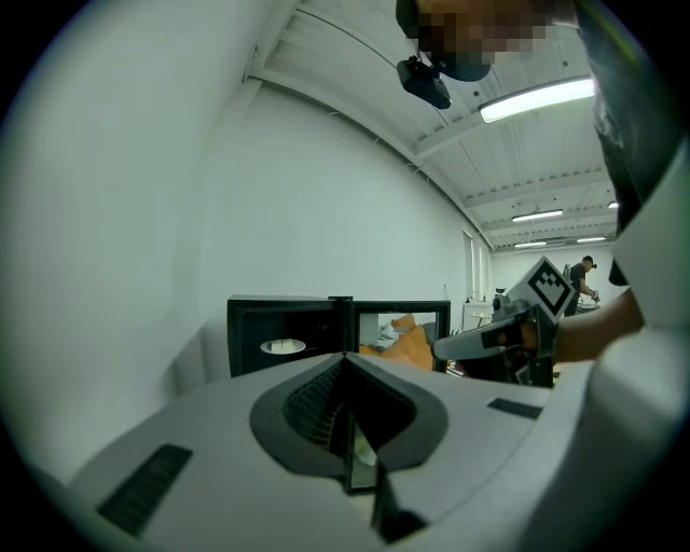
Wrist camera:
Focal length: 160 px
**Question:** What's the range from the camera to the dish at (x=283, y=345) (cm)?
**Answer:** 51

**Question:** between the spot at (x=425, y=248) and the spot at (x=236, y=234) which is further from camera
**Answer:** spot at (x=425, y=248)

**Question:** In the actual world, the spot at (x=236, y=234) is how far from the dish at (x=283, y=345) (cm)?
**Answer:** 69

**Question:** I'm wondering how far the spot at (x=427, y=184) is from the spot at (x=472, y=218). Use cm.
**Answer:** 181

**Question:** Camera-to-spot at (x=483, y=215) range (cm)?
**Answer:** 295

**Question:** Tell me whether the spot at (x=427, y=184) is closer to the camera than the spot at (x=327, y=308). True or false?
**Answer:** false

